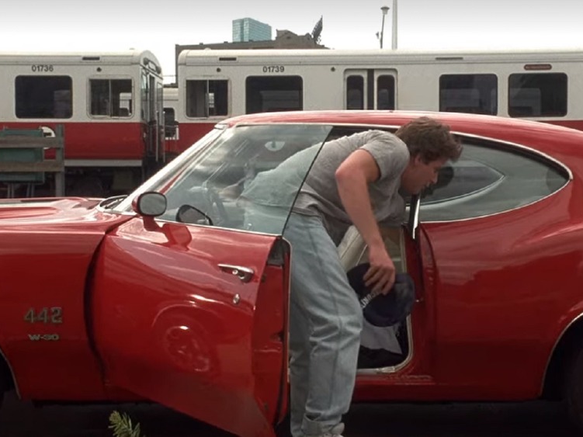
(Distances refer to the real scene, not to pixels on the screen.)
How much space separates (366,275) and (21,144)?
11.1 m

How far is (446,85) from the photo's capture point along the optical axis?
52.3 feet

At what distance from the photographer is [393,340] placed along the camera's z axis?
13.5 feet

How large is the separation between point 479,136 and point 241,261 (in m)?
1.36

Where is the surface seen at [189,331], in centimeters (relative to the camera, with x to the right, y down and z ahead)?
(-40, 44, 347)

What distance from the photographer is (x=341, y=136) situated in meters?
4.12

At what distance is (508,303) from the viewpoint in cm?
390

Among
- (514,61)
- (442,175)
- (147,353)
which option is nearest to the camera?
(147,353)

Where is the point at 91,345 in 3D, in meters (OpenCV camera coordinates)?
(-0.85, 0.54, 3.77)

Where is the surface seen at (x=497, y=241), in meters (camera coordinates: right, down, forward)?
(0.92, 0.10, 3.93)

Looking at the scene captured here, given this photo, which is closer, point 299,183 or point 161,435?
point 299,183

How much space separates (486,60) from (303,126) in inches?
490

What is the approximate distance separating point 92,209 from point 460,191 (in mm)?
1855

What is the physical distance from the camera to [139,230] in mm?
3831

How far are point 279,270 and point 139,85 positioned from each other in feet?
44.3

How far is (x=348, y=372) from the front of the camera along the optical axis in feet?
12.0

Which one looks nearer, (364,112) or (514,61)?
(364,112)

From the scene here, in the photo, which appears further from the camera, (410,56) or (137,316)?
(410,56)

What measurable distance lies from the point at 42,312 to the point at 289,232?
1109 millimetres

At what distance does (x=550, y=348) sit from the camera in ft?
12.9

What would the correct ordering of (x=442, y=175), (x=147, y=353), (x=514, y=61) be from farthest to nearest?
(x=514, y=61) → (x=442, y=175) → (x=147, y=353)

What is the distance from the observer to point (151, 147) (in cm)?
1738

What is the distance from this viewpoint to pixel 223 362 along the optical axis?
343cm
